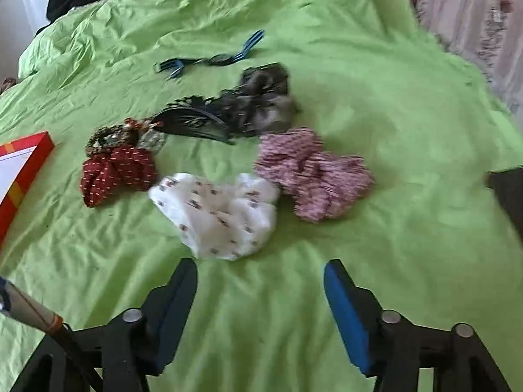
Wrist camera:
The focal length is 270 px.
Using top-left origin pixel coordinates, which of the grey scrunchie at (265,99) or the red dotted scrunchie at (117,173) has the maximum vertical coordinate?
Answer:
the red dotted scrunchie
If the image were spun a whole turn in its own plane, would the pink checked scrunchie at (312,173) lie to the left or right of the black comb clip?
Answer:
right
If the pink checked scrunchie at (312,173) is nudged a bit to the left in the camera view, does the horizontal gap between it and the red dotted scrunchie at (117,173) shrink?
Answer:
yes
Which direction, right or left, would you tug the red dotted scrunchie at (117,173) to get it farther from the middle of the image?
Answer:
left
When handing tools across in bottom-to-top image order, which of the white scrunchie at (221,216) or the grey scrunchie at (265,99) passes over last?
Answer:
the grey scrunchie
